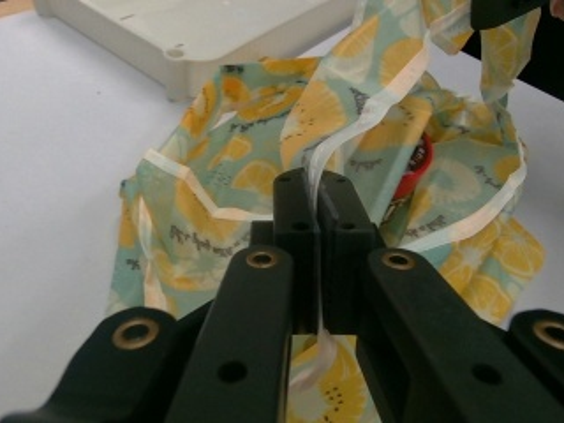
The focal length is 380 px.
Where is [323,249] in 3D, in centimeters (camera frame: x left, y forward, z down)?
(-1.0, 8.9, 0.9)

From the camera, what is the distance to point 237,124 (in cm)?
23.3

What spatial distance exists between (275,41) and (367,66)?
210mm

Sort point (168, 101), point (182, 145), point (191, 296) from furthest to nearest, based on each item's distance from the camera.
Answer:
1. point (168, 101)
2. point (182, 145)
3. point (191, 296)

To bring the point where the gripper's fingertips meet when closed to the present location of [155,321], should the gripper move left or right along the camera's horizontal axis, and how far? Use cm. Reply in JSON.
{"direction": "left", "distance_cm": 2.5}

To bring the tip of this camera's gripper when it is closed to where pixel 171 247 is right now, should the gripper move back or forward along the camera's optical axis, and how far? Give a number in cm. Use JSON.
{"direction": "forward", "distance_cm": 8.7}

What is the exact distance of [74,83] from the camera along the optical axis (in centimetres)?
29.3

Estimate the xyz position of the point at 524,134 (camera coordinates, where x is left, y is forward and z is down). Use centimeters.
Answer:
(-23.5, 36.8, -7.4)

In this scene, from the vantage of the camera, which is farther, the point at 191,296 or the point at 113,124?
the point at 113,124

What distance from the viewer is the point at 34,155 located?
9.54 inches

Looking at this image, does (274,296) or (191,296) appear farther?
(191,296)

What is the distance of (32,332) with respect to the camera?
17.9 centimetres

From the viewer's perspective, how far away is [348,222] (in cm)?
8.5

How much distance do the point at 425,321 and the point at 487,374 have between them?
0.011 meters

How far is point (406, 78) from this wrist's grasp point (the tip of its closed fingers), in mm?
72

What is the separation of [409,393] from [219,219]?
0.154m

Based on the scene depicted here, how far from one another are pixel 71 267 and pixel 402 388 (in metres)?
0.190

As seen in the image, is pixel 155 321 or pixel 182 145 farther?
pixel 182 145

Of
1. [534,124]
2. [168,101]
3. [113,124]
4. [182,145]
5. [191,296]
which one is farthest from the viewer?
[534,124]

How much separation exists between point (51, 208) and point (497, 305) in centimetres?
25.0

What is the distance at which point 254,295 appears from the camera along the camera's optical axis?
0.066 meters

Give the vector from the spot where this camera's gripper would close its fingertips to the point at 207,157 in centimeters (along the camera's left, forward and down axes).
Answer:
(4.9, 12.0, -2.7)

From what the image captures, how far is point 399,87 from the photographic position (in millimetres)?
144

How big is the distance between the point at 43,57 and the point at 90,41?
0.043 m

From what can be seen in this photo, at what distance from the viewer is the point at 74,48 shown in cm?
32.0

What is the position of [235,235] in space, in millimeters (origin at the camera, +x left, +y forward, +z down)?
(24, 195, 12)

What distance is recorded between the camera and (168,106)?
0.970 feet
